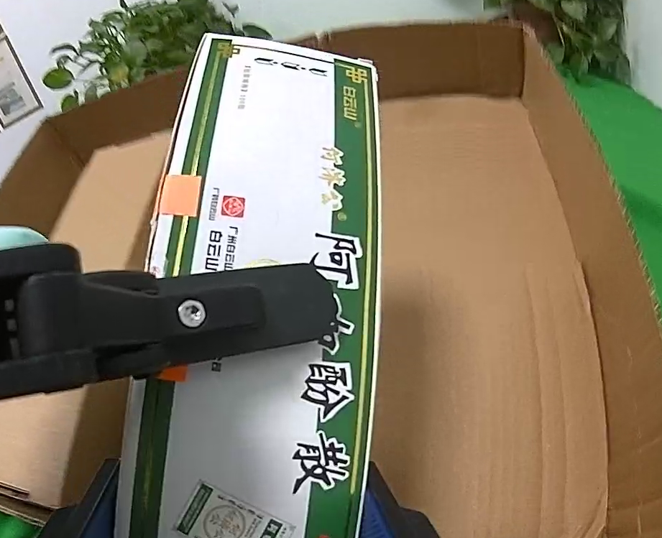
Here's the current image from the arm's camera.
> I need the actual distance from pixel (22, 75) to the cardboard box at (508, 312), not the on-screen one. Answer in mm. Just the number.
1582
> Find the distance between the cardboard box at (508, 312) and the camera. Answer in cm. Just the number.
22.4
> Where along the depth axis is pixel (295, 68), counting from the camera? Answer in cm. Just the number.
13.6
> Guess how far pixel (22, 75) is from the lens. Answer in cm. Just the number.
112.4
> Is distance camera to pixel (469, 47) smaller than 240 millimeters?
No
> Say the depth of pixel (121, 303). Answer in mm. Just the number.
65
